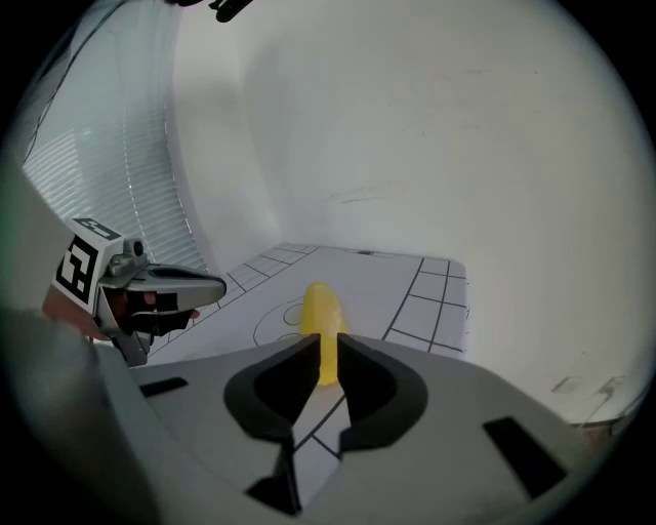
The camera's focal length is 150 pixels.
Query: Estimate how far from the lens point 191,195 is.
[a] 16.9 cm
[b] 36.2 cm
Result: [b] 36.2 cm
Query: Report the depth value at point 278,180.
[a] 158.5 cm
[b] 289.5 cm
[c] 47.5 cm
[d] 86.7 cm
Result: [c] 47.5 cm
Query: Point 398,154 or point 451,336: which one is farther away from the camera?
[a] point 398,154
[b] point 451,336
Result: [a] point 398,154
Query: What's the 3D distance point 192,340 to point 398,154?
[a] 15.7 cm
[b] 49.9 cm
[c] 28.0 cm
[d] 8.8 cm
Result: [b] 49.9 cm
